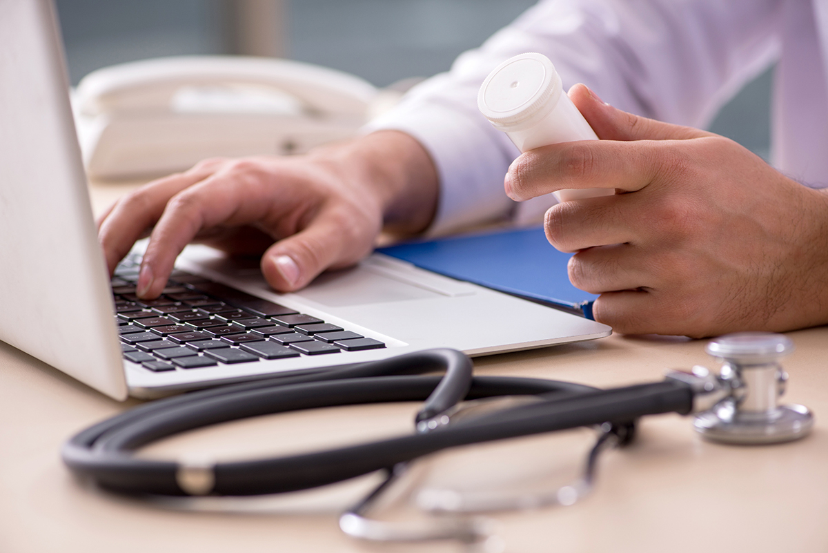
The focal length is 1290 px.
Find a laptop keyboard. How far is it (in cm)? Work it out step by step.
Position in the image: (216, 326)
Edges: (116, 314), (382, 346)
Apparent size = sqrt((382 - 116)**2 + (346 - 314)**2) = 268 px
True size ~ 13.3 cm
Distance from the camera = focal length * true size / apparent size = 1290 * 13.3 / 268 = 64.0 cm
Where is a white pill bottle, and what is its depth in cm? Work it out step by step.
Position in the image: (535, 111)
Edges: (500, 65), (603, 195)
Apparent size = sqrt((603 - 500)**2 + (195 - 65)**2) = 166 px
True size ~ 7.6 cm
Distance from the camera = focal length * true size / apparent size = 1290 * 7.6 / 166 = 59.1 cm
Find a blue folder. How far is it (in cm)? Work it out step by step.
Position in the image: (501, 265)
Edges: (379, 248), (596, 296)
Apparent size = sqrt((596 - 379)**2 + (296 - 248)**2) = 222 px
True size ~ 14.0 cm
Distance from the camera = focal length * true size / apparent size = 1290 * 14.0 / 222 = 81.4 cm
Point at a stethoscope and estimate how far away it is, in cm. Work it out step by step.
Position in the image: (439, 425)
Edges: (67, 460), (804, 408)
Apparent size = sqrt((804 - 67)**2 + (460 - 408)**2) = 739 px
True size ~ 29.2 cm
Distance from the camera = focal length * true size / apparent size = 1290 * 29.2 / 739 = 51.0 cm
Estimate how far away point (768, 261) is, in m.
0.652
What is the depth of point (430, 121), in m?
0.990
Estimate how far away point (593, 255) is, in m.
0.656
